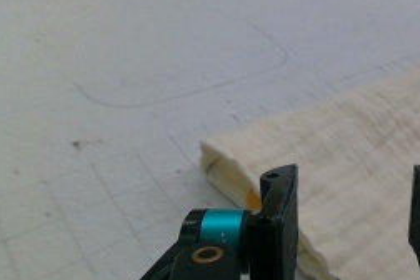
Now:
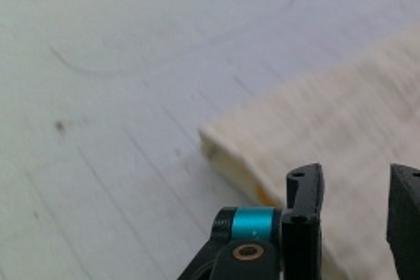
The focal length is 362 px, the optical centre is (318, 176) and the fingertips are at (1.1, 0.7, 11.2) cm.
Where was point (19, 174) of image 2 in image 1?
[36, 181]
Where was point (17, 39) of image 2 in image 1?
[47, 75]
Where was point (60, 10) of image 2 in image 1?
[87, 56]
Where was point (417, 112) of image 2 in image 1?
[388, 141]
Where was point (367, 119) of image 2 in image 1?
[345, 142]
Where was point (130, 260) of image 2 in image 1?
[129, 256]
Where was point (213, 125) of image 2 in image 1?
[213, 138]
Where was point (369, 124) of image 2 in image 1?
[346, 146]
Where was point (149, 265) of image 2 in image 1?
[145, 261]
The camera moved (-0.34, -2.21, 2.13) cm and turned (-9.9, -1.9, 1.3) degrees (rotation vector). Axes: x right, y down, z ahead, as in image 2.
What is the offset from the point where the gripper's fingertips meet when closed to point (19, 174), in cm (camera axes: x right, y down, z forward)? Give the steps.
Same point in image 1: (36, 181)
Lens distortion: small
With the camera's turn undone = (36, 181) rotated by (9.9, 1.9, -1.3) degrees = (51, 125)
Disparity in y = 125 - 174 = -49 px
Pixels from centre = 125 - 176 = -51 px
Depth = (focal length · move down - pixels from centre · move ahead) / disparity = (362 · (-2.21) - (-51) · 2.13) / (-49) = (-800.02 - (-108.63)) / (-49) = -691.39 / (-49) = 14.1 cm
Right of the camera ≈ -11.8 cm
Down from the camera ≈ -0.1 cm
From the fingertips = (right, down, depth) - fingertips = (-11.8, -0.1, 14.1) - (1.1, 0.7, 11.2) = (-12.9, -0.8, 2.9) cm
Would the fingertips close on that exact spot? no
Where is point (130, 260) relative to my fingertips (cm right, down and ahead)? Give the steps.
Same point in image 1: (129, 256)
Lens distortion: small
With the camera's turn undone = (129, 256) rotated by (9.9, 1.9, -1.3) degrees = (149, 195)
Disparity in y = 195 - 260 = -65 px
Pixels from centre = 195 - 176 = 19 px
Depth = (focal length · move down - pixels from centre · move ahead) / disparity = (362 · (-2.21) - 19 · 2.13) / (-65) = (-800.02 - 40.47) / (-65) = -840.49 / (-65) = 12.9 cm
Right of the camera = (x - centre x) · depth / focal length = (130 - 318) · 12.9 / 362 = -6.7 cm
Down from the camera = (y - centre y) · depth / focal length = (260 - 176) · 12.9 / 362 = 3.0 cm
From the fingertips = (right, down, depth) - fingertips = (-6.7, 3.0, 12.9) - (1.1, 0.7, 11.2) = (-7.8, 2.3, 1.7) cm
Would the fingertips close on that exact spot? no
